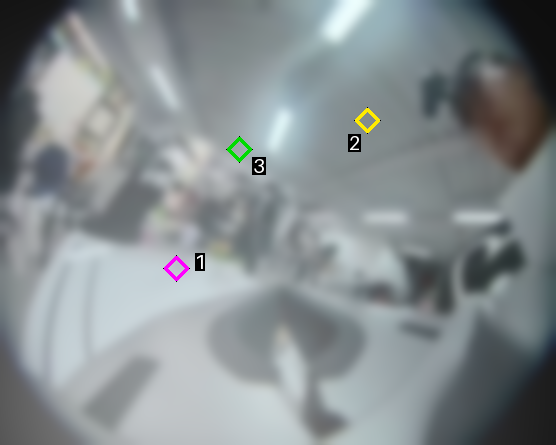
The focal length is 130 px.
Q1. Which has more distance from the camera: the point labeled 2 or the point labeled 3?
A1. the point labeled 3

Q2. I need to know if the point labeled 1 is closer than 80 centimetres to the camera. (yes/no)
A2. yes

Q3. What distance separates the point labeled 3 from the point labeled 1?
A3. ~396 centimetres

